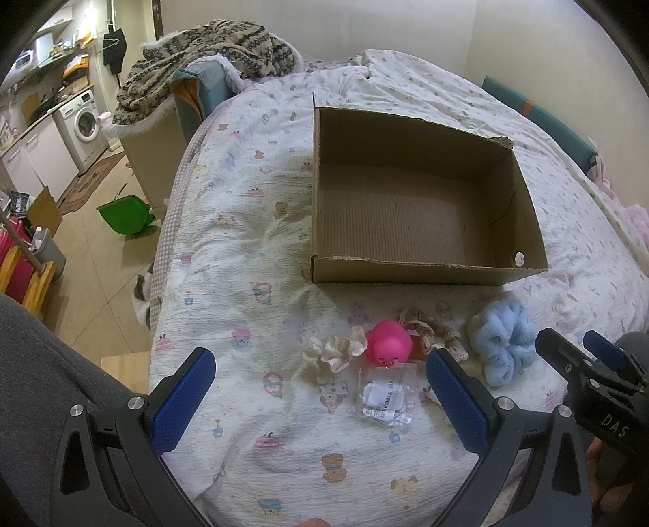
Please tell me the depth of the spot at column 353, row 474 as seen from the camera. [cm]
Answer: about 15.8 centimeters
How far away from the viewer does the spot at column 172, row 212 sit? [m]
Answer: about 0.345 meters
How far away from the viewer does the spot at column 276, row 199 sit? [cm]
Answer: about 34.5 centimeters
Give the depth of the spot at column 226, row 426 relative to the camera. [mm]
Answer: about 181 millimeters
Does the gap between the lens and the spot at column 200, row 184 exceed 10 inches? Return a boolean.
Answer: true
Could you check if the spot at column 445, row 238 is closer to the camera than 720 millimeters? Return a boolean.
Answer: true
